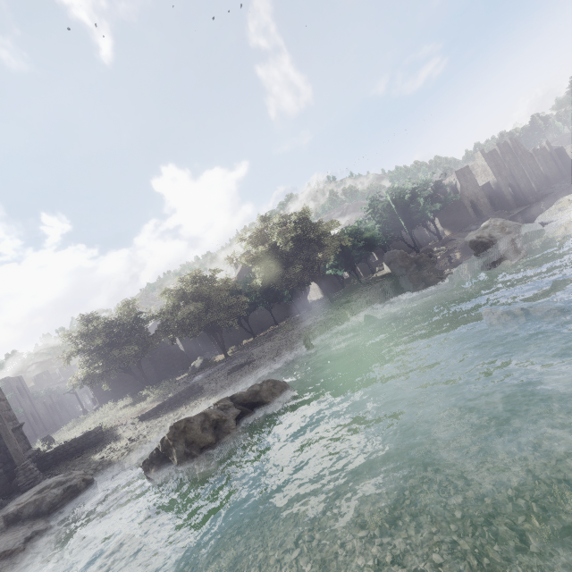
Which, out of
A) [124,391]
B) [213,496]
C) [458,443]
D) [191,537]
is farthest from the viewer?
[124,391]

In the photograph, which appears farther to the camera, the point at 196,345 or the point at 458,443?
the point at 196,345

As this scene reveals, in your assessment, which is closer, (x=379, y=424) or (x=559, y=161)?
(x=379, y=424)

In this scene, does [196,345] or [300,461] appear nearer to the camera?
[300,461]

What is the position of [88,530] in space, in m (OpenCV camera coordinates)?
(-6.76, 8.39, 9.81)

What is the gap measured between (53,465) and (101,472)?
4.22 m

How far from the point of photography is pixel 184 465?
9.35 metres

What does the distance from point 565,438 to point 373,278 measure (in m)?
33.4

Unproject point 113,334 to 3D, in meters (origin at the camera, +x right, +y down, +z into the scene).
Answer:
(-14.36, 4.04, 23.75)

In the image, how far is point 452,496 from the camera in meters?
5.41

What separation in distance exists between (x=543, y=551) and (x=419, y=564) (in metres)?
1.80

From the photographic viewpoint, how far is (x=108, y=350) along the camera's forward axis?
982 inches

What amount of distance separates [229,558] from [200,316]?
19.3 meters

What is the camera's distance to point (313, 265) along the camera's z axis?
98.0 feet

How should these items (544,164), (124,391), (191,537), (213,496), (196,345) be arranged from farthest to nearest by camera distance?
1. (544,164)
2. (196,345)
3. (124,391)
4. (213,496)
5. (191,537)

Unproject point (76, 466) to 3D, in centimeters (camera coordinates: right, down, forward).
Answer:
(-1049, 906, 1432)

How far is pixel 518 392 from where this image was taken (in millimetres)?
7469

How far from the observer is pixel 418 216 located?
4241 centimetres

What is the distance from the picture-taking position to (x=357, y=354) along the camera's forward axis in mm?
16328

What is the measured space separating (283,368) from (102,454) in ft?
34.4

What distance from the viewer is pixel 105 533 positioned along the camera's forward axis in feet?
31.3

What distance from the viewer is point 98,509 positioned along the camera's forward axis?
10.2m

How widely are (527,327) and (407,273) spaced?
24476 millimetres
